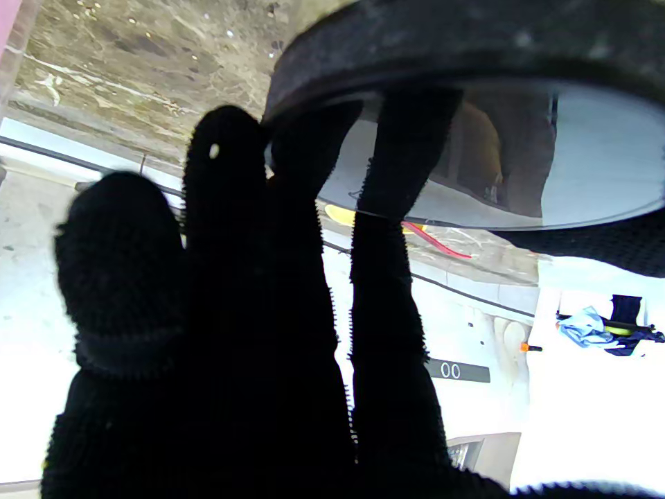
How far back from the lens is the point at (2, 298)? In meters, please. ~0.350 meters.
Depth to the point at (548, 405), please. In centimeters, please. ~103.5 centimeters.
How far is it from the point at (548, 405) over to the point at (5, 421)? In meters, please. ~1.151 meters.
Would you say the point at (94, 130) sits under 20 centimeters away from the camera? No.
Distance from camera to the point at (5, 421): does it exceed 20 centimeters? Yes.
